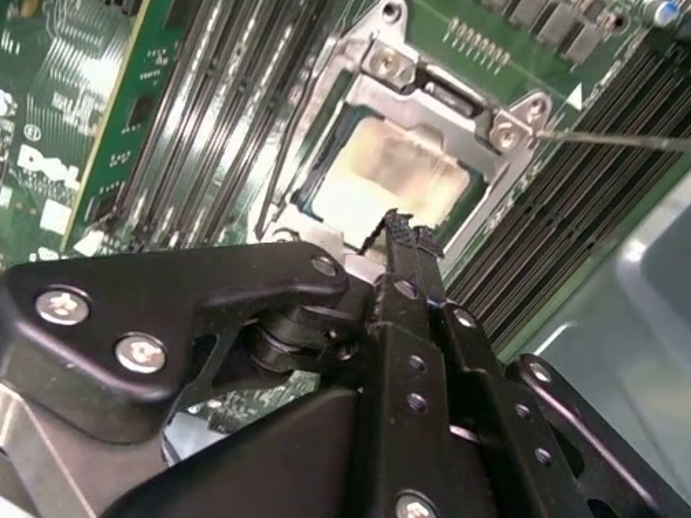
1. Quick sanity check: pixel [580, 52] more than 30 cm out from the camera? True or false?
False.
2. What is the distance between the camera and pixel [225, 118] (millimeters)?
175 mm.
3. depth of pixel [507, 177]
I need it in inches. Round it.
7 in.
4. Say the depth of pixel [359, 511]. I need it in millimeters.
61 mm.
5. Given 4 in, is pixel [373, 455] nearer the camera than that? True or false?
True.
